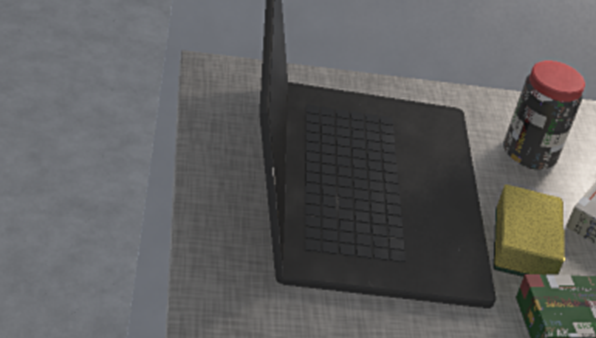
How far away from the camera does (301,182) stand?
1367mm

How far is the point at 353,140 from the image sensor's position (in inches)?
56.85

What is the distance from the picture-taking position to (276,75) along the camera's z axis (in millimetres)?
1255

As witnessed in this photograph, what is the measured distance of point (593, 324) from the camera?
4.035 feet

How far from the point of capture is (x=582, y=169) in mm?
1503

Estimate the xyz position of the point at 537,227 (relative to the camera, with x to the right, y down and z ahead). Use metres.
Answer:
(0.276, 0.068, 1.336)

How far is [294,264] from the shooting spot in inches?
49.68

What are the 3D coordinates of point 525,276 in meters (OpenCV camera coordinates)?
(0.248, 0.118, 1.271)

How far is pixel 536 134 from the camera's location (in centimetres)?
144.4

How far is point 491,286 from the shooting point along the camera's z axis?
50.67 inches

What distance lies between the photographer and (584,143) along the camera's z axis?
155.0 cm

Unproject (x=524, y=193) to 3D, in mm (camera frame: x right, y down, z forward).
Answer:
(268, 29, 1380)
